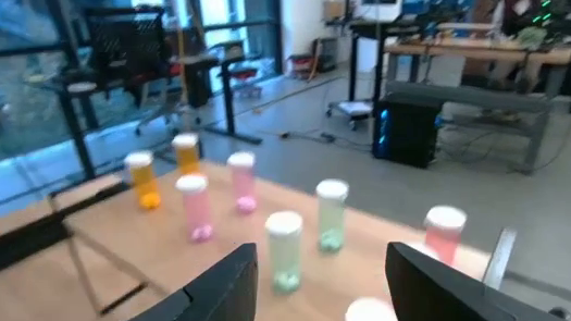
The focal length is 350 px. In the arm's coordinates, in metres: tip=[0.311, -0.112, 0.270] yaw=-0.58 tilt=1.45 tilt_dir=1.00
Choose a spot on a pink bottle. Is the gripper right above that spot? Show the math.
Pink bottle: at (191, 184)
Where the gripper would land: below the image
Gap right in the image ≈ -0.106 m
Gap up in the image ≈ 0.198 m
Image right, in the arm's axes = (cos(yaw), sin(yaw)) = (cos(-0.58), sin(-0.58)) = (0.836, -0.548)
Image up, in the arm's axes = (-sin(yaw), cos(yaw)) = (0.548, 0.836)
Move = gap right × image right + gap up × image up = -0.106 × (0.836, -0.548) + 0.198 × (0.548, 0.836) = (0.020, 0.224) m
Target = tip + move = (0.311, -0.112) + (0.020, 0.224) = (0.331, 0.112) m
Length of the move = √(0.020² + 0.224²) = 0.225 m
Lined up (within 0.02 m)? 0.225 ≥ 0.02, so no
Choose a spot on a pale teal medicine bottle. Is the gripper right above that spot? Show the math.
Pale teal medicine bottle: at (332, 189)
Where the gripper would land: below the image
Gap right in the image ≈ 0.018 m
Gap up in the image ≈ 0.182 m
Image right, in the arm's axes = (cos(yaw), sin(yaw)) = (cos(-0.58), sin(-0.58)) = (0.836, -0.548)
Image up, in the arm's axes = (-sin(yaw), cos(yaw)) = (0.548, 0.836)
Move = gap right × image right + gap up × image up = 0.018 × (0.836, -0.548) + 0.182 × (0.548, 0.836) = (0.115, 0.142) m
Target = tip + move = (0.311, -0.112) + (0.115, 0.142) = (0.426, 0.030) m
Length of the move = √(0.115² + 0.142²) = 0.183 m
Lined up (within 0.02 m)? 0.183 ≥ 0.02, so no
